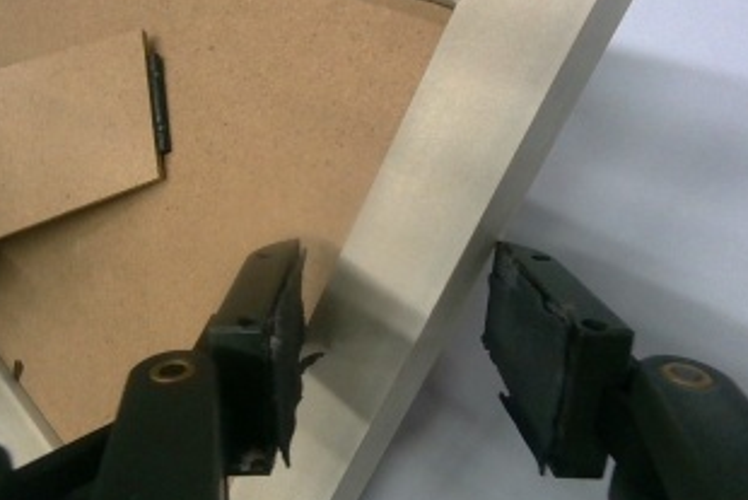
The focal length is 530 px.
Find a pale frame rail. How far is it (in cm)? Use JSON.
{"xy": [437, 213], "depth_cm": 8.9}
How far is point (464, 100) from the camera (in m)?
0.086
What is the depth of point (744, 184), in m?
0.138
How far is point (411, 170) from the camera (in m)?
0.092
